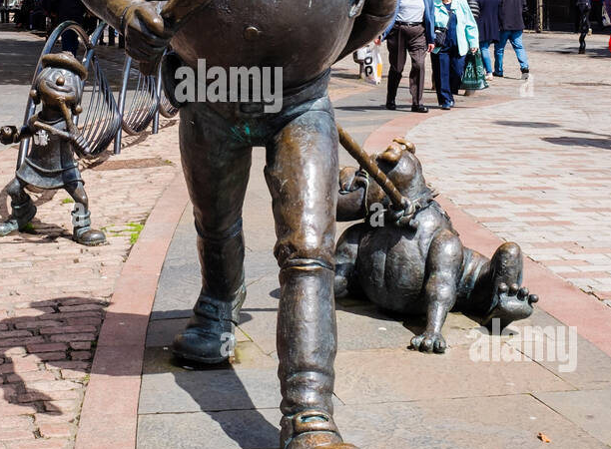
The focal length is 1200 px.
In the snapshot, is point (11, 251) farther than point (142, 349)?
Yes

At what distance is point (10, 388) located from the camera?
15.3ft

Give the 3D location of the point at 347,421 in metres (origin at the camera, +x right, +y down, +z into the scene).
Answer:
(0.14, 0.68, 4.24)

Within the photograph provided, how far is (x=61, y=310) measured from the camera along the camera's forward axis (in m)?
5.84

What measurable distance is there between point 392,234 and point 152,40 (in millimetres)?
2365

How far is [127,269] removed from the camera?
6.60 metres

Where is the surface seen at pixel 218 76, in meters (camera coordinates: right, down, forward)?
(-0.29, -0.49, 3.94)

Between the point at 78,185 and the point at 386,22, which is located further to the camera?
the point at 78,185

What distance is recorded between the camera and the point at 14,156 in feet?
39.0

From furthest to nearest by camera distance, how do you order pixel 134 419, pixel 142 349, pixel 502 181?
pixel 502 181 → pixel 142 349 → pixel 134 419

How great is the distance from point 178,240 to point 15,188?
120 cm

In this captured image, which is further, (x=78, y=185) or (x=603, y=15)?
(x=603, y=15)

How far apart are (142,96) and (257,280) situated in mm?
6765

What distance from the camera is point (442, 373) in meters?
4.85

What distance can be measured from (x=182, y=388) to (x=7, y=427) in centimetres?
68

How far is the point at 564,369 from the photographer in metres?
4.90

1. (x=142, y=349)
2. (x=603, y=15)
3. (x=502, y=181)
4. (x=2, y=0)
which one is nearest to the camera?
(x=142, y=349)

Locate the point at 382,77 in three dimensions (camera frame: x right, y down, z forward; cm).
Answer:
(140, -267, 2176)

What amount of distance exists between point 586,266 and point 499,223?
1.26 m

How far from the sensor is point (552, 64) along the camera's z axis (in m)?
25.7

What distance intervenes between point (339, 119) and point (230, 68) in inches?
401

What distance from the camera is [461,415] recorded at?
4.33 metres

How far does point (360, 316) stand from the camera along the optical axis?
5.70m
